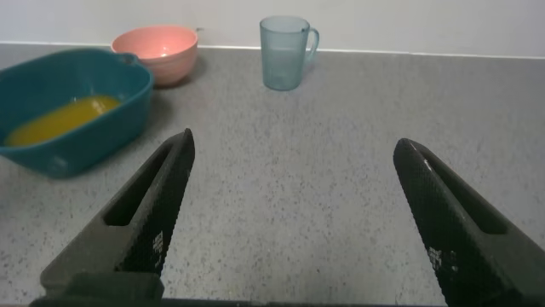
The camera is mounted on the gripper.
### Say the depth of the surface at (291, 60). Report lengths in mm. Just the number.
469

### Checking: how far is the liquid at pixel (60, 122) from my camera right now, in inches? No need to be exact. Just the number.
17

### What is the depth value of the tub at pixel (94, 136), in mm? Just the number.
320

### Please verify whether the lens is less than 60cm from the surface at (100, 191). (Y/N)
Y

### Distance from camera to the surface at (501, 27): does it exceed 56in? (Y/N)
N

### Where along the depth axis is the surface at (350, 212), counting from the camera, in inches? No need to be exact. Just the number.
13

